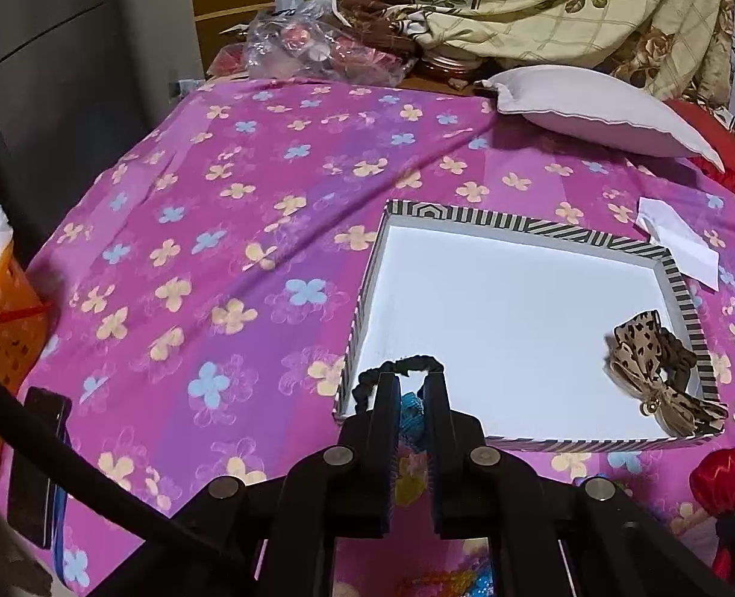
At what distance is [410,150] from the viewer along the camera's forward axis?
19.06 inches

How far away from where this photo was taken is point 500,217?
356mm

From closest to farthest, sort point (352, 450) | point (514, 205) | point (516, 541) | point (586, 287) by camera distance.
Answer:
point (516, 541), point (352, 450), point (586, 287), point (514, 205)

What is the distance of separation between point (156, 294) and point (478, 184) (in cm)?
40.2

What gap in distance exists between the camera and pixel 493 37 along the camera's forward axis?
0.659 metres

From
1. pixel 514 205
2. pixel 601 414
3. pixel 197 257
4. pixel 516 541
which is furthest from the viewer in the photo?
pixel 514 205

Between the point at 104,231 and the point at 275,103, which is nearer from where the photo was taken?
the point at 104,231

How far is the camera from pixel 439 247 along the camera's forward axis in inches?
14.69

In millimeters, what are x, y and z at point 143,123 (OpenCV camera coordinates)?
(-996, -731, 1261)

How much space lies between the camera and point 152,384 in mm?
289

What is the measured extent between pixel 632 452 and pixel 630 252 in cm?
22.8

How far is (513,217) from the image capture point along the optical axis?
351 mm

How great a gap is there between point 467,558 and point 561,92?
576 millimetres

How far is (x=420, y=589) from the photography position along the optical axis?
19.2 cm

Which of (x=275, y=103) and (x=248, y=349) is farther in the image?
(x=275, y=103)

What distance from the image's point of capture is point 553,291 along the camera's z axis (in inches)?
13.17

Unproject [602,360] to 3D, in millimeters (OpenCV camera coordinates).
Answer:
(212, 59, 286)

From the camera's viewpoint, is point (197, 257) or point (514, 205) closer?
point (197, 257)

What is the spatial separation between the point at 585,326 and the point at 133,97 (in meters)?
1.718

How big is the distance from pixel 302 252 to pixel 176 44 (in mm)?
1384

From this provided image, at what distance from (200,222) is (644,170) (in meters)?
0.688

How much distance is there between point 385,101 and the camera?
606mm

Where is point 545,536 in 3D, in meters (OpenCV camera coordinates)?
(0.030, 0.043, 0.050)
